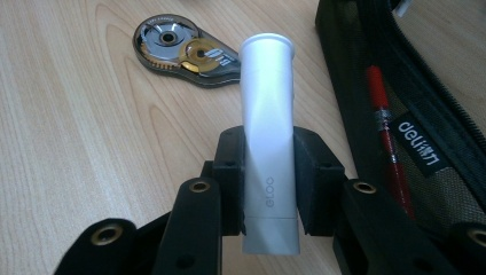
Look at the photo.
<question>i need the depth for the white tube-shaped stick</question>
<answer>About 9.8 centimetres</answer>
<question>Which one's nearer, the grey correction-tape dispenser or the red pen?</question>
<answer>The red pen</answer>
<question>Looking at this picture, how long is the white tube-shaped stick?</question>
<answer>About 9.5 centimetres</answer>
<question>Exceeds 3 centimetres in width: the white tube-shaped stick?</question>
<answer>No</answer>
